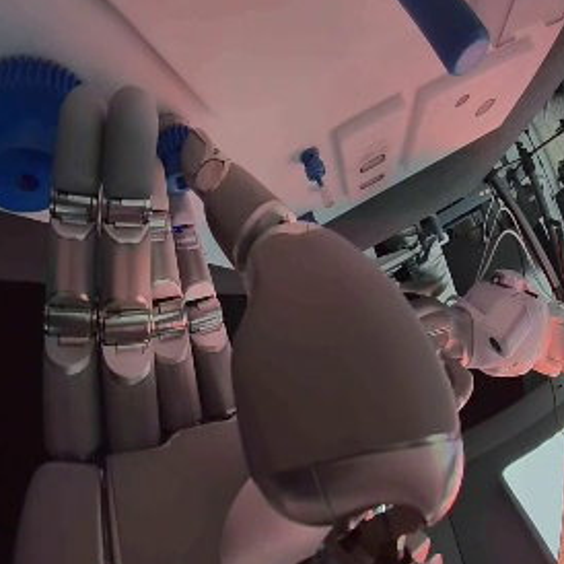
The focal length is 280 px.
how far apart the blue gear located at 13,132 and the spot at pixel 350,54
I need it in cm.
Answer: 13.1 centimeters.
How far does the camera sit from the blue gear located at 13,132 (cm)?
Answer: 5.3 centimeters.
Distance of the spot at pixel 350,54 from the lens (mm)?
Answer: 103 millimeters.
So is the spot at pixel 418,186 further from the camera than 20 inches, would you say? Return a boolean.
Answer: False
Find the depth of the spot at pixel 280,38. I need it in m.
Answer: 0.085 meters.
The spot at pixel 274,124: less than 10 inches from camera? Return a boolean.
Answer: True
